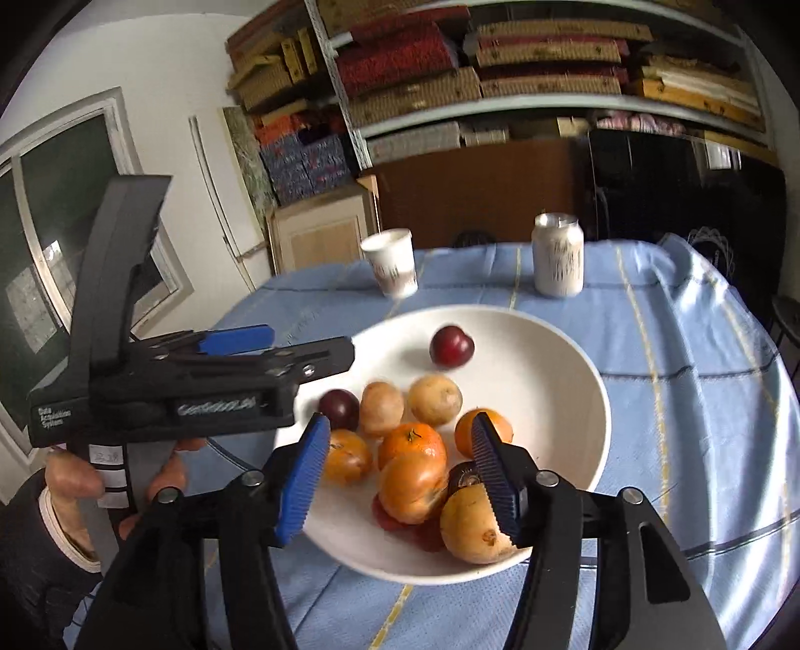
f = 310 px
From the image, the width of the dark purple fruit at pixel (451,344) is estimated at 3.7 cm.
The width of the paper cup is 5.8 cm.
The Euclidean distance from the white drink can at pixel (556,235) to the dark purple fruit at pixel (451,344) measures 17.9 cm.
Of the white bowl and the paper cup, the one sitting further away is the paper cup.
